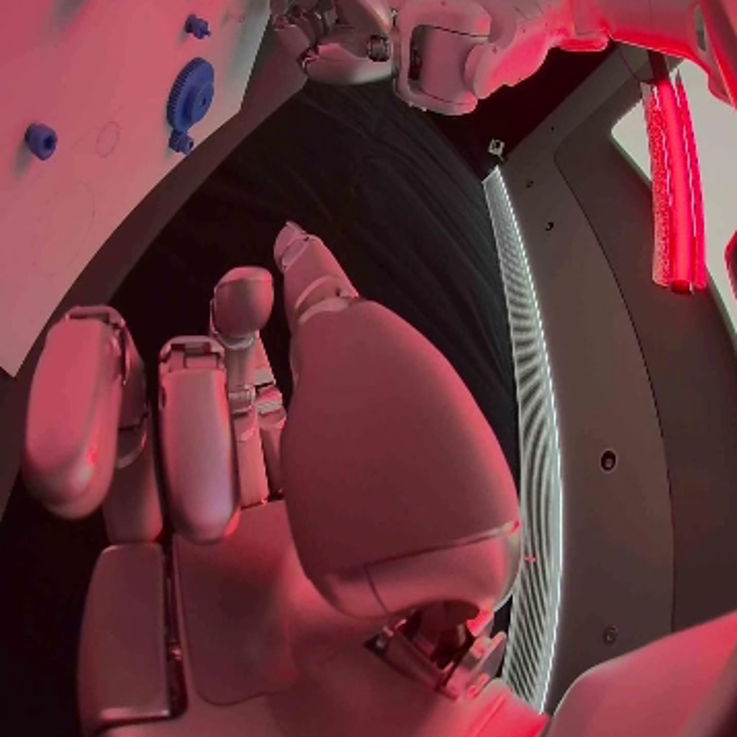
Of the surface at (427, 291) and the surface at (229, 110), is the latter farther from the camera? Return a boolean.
False

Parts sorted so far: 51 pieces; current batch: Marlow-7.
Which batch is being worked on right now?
Marlow-7

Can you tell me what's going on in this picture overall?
A robotic hand with thick, smooth fingers fills the middle of the view, tinted by reddish light, and part of another robotic arm appears at the top. A few blue plastic parts, including a gear, sit on a pale surface at the upper left. Dark fabric, a glowing white strip and a gray panel make up the rest of the surroundings.

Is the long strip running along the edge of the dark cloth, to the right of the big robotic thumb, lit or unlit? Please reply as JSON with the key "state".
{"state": "lit"}

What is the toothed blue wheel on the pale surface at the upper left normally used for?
It is a gear, normally used to pass rotation on to other gears in a mechanism.

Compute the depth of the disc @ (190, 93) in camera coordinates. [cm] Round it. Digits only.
16

